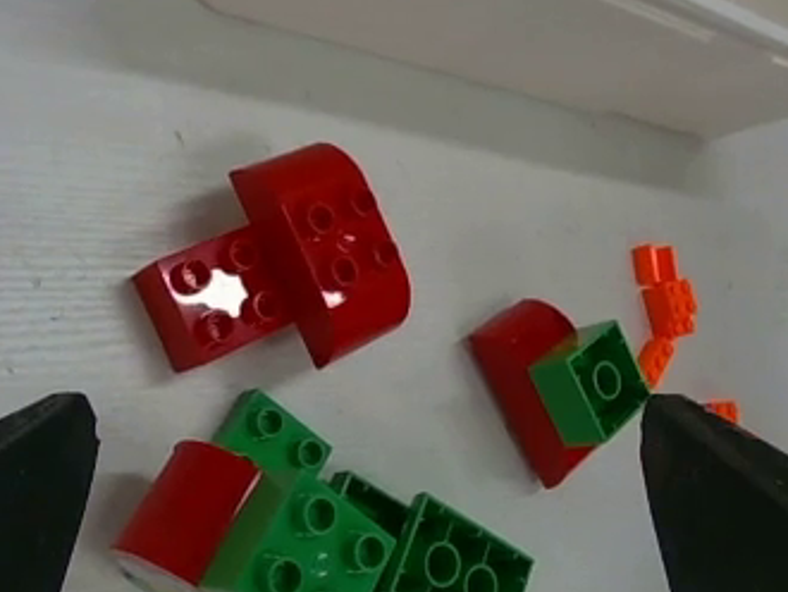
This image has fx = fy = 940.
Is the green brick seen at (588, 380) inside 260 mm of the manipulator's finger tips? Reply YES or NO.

YES

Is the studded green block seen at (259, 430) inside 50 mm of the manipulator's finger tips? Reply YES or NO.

NO

